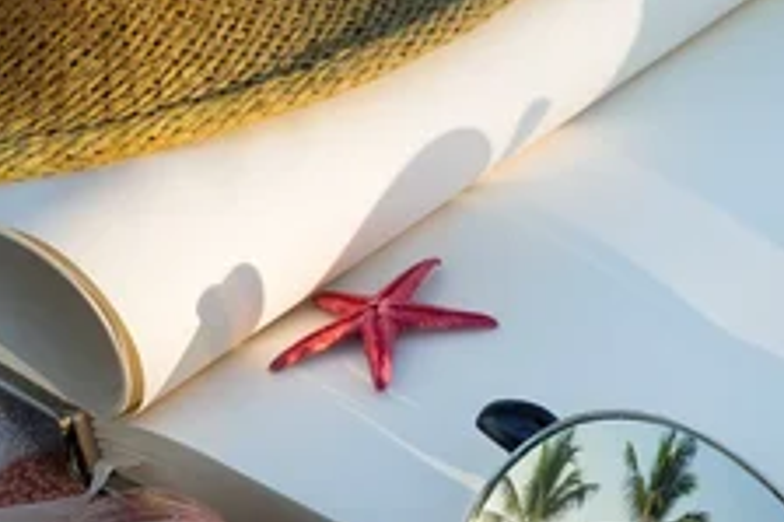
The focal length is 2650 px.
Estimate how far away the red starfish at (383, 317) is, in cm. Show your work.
Edge pixels: (269, 366), (438, 267)
Real size ≈ 3.1 cm
Size in pixels = √((438 − 269)² + (366 − 267)²) = 196 px
Distance = focal length × real size / size in pixels = 2650 × 3.1 / 196 = 41.9 cm
